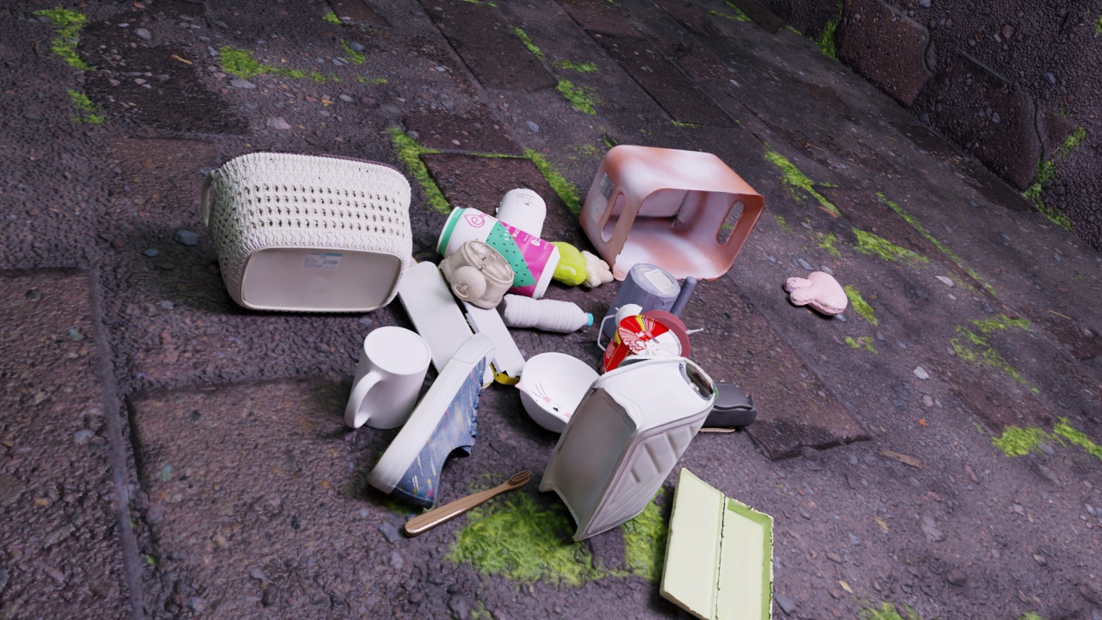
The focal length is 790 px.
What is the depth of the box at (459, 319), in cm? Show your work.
Endpoints: (412, 266), (518, 378)
Real size ≈ 20.0 cm
Size in pixels = √((518 − 412)² + (378 − 266)²) = 154 px
Distance = focal length × real size / size in pixels = 790 × 20.0 / 154 = 102.6 cm
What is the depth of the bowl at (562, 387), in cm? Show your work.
Endpoints: (577, 358), (535, 422)
Real size ≈ 9.5 cm
Size in pixels = √((577 − 535)² + (422 − 358)²) = 77 px
Distance = focal length × real size / size in pixels = 790 × 9.5 / 77 = 97.5 cm
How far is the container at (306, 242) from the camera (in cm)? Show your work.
Endpoints: (204, 223), (411, 223)
Real size ≈ 25.3 cm
Size in pixels = 411 − 204 = 207 px
Distance = focal length × real size / size in pixels = 790 × 25.3 / 207 = 96.6 cm
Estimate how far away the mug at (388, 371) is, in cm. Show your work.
Endpoints: (403, 328), (375, 428)
Real size ≈ 11.5 cm
Size in pixels = √((403 − 375)² + (428 − 328)²) = 104 px
Distance = focal length × real size / size in pixels = 790 × 11.5 / 104 = 87.4 cm
